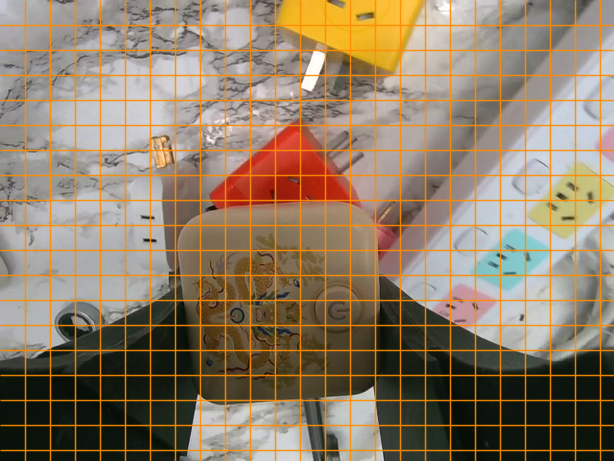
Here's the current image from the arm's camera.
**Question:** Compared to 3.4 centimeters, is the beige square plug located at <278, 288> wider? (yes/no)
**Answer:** yes

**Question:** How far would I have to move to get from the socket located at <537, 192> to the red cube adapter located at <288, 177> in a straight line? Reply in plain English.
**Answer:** They're about 12.3 centimeters apart.

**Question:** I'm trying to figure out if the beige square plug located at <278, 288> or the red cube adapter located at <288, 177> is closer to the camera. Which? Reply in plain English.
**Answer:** The beige square plug.

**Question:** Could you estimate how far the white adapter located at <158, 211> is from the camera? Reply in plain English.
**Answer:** About 19.2 centimeters from the camera.

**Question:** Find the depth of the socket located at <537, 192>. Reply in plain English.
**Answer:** I'd say 18.2 centimeters.

